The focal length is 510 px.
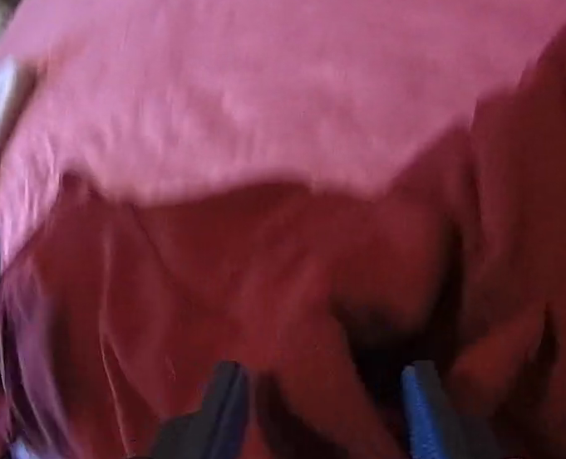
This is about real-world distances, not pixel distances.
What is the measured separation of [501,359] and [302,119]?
0.167m

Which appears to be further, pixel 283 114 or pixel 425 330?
pixel 283 114

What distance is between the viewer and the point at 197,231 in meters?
0.217

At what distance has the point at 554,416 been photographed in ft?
0.377

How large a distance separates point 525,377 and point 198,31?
0.332 meters

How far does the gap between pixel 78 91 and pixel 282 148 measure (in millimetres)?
306

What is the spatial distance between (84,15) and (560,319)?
2.106 feet

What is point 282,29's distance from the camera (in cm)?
29.8

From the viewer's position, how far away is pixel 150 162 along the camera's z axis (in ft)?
1.055

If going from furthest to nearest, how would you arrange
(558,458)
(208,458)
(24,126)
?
(24,126)
(558,458)
(208,458)

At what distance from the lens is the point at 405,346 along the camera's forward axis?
0.455 feet

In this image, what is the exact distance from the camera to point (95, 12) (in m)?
0.553

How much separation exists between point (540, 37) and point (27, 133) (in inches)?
20.17

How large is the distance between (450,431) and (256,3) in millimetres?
316

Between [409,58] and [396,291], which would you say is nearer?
[396,291]

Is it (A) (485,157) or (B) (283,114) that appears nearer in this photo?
(A) (485,157)

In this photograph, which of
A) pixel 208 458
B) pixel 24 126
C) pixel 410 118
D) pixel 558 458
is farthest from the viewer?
pixel 24 126

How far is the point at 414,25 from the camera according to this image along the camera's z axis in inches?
9.21

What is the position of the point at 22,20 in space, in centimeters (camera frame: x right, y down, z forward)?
(-54.1, -42.6, 89.5)

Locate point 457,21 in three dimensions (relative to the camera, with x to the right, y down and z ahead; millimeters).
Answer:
(81, -99, 219)

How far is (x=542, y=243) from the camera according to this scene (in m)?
0.130

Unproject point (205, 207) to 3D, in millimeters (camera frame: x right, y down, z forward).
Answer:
(-34, -10, 223)

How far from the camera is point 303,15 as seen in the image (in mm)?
292
